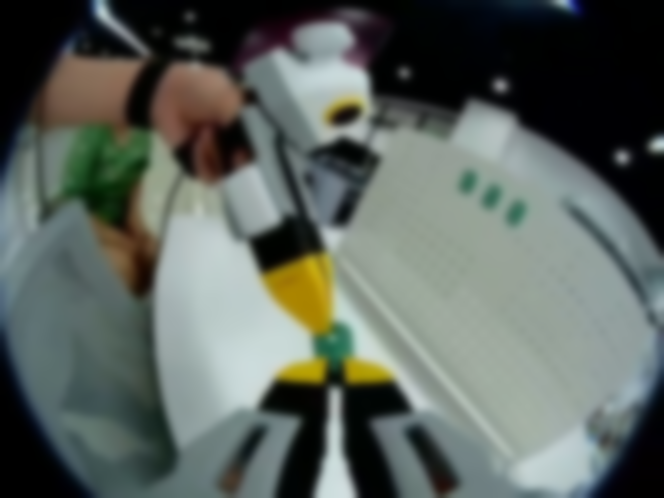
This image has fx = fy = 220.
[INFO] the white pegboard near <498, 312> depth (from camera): 27.6 cm.
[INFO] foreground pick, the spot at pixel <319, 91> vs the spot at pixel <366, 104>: The spot at pixel <319, 91>.
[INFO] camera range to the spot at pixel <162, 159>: 202.6 cm.
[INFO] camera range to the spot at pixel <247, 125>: 8.8 cm.
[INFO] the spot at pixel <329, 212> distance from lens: 230.1 cm.
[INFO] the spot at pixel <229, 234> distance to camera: 45.4 cm.
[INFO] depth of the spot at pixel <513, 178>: 25.1 cm.
